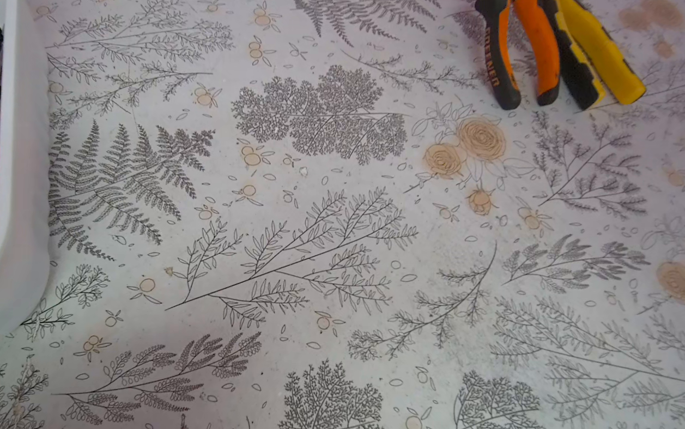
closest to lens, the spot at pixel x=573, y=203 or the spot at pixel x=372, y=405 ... The spot at pixel x=372, y=405
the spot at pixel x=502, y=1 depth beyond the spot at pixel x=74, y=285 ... 14.4 centimeters
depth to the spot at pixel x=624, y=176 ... 32.9 centimeters
